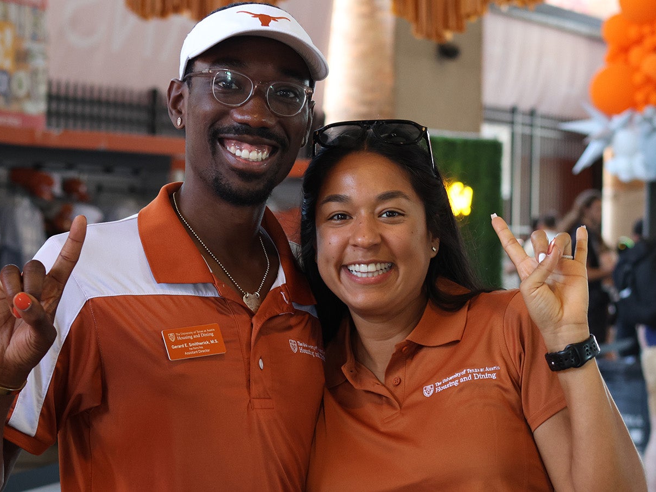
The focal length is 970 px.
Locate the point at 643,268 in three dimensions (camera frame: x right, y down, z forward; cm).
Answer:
(165, 12, 513)

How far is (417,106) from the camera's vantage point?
36.7ft

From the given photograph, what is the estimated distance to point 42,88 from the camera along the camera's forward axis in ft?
26.8

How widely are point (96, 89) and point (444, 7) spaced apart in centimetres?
579

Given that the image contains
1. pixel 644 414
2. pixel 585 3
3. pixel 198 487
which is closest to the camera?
pixel 198 487

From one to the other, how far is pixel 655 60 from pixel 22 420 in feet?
17.0

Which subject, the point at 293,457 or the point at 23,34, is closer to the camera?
the point at 293,457

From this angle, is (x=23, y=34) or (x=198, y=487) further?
(x=23, y=34)

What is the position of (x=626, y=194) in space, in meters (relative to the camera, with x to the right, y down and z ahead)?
(5.27, -0.91, 17.27)

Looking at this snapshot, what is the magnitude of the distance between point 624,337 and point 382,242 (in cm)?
514

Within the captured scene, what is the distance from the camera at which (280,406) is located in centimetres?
184

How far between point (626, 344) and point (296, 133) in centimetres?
495

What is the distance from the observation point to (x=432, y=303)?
214cm

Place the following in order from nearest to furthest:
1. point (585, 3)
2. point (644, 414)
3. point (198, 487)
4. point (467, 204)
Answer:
1. point (198, 487)
2. point (644, 414)
3. point (467, 204)
4. point (585, 3)

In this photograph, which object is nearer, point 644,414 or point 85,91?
point 644,414

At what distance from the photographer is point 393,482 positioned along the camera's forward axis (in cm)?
188

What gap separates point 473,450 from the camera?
1.86 m

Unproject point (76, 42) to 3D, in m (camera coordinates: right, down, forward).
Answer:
(-2.27, -1.84, 8.63)

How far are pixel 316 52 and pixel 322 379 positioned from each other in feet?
2.23

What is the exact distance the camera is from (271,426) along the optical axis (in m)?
1.80

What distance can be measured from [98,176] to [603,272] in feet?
13.8

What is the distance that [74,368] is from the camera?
1701 mm

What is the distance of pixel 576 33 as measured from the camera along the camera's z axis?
15120mm
